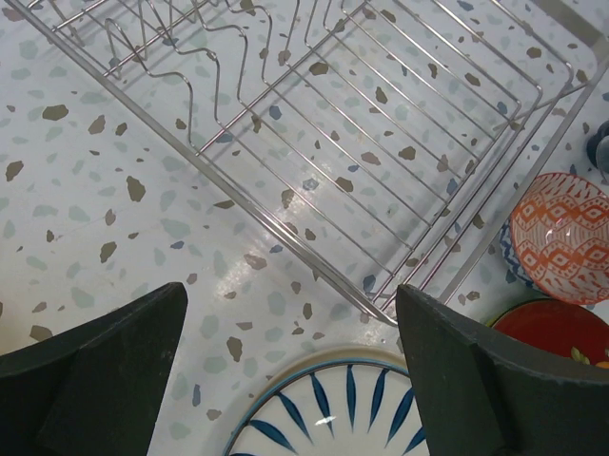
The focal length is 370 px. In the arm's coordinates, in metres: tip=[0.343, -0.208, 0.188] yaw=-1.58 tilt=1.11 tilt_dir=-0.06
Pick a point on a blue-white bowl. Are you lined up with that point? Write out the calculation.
Blue-white bowl: pixel (349, 408)
Going straight down, the gripper lands at: (275, 313)
Error right in the image ≈ 0.058 m
Error up in the image ≈ -0.072 m
Image right, in the arm's axes = (cos(yaw), sin(yaw)) = (cos(-1.58), sin(-1.58)) = (-0.009, -1.000)
Image up, in the arm's axes = (-sin(yaw), cos(yaw)) = (1.000, -0.009)
Move = error right × image right + error up × image up = 0.058 × (-0.009, -1.000) + (-0.072) × (1.000, -0.009) = (-0.073, -0.057) m
New position = tip + move = (0.343, -0.208) + (-0.073, -0.057) = (0.270, -0.265) m
Distance to move = √((-0.073)² + (-0.057)²) = 0.093 m
Lined up (within 0.02 m)? 0.093 ≥ 0.02, so no
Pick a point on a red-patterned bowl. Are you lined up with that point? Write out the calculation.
Red-patterned bowl: pixel (559, 222)
Going straight down, the gripper lands at: (275, 313)
Error right in the image ≈ 0.278 m
Error up in the image ≈ 0.090 m
Image right, in the arm's axes = (cos(yaw), sin(yaw)) = (cos(-1.58), sin(-1.58)) = (-0.009, -1.000)
Image up, in the arm's axes = (-sin(yaw), cos(yaw)) = (1.000, -0.009)
Move = error right × image right + error up × image up = 0.278 × (-0.009, -1.000) + 0.090 × (1.000, -0.009) = (0.087, -0.279) m
New position = tip + move = (0.343, -0.208) + (0.087, -0.279) = (0.430, -0.487) m
Distance to move = √(0.087² + (-0.279)²) = 0.292 m
Lined up (within 0.02 m)? 0.292 ≥ 0.02, so no
